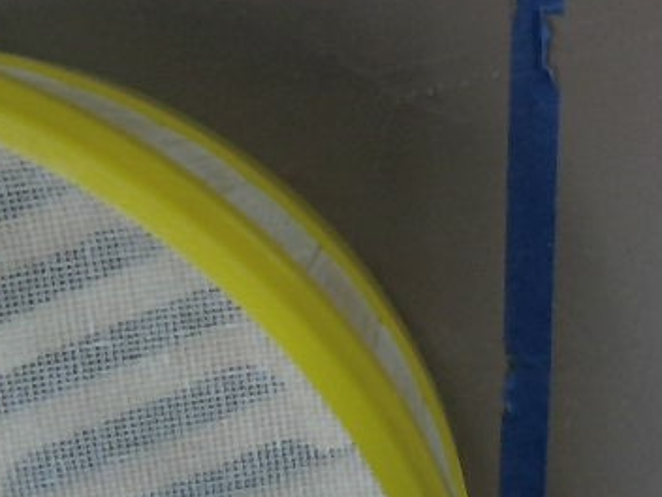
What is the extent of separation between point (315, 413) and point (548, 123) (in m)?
0.07

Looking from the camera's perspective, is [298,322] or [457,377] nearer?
[298,322]

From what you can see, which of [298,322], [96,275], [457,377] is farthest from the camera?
[457,377]

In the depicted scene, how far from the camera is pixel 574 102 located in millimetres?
171

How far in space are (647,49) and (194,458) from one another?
0.12m

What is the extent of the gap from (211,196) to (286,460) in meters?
0.06

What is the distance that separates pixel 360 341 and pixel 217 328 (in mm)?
40

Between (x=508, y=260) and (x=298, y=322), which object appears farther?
(x=508, y=260)

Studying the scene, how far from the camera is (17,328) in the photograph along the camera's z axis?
0.16 meters

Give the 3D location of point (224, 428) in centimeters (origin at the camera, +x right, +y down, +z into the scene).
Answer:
(-1.9, 3.3, 15.8)

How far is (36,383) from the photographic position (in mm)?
161

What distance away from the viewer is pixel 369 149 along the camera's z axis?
17.5 cm

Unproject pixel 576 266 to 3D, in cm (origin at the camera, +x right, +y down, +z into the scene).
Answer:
(5.0, 0.4, 17.5)

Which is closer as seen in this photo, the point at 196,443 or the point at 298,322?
the point at 298,322

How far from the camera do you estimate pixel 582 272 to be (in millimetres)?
175

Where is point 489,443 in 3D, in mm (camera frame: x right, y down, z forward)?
(34, 41, 181)

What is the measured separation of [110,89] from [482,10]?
0.07 metres

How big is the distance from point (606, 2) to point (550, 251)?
0.05m

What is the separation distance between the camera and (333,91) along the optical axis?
0.17 m

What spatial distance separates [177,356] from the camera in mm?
157

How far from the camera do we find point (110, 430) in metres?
0.16

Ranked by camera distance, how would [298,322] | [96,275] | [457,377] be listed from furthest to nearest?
[457,377], [96,275], [298,322]

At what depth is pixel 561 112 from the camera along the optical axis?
0.563 feet
